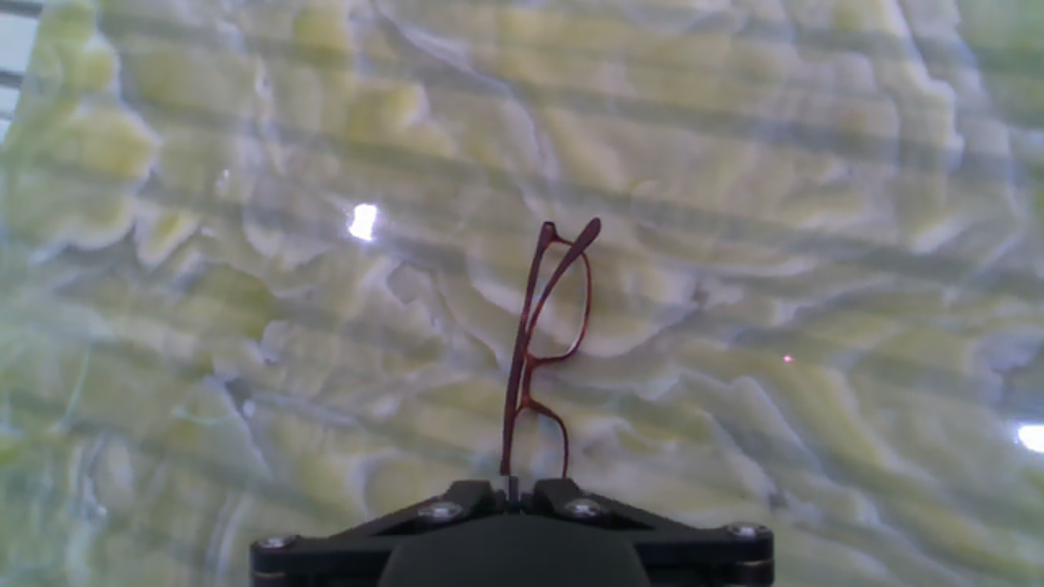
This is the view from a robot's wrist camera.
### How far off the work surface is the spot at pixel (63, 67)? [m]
0.00 m.

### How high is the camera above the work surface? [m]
0.29 m.

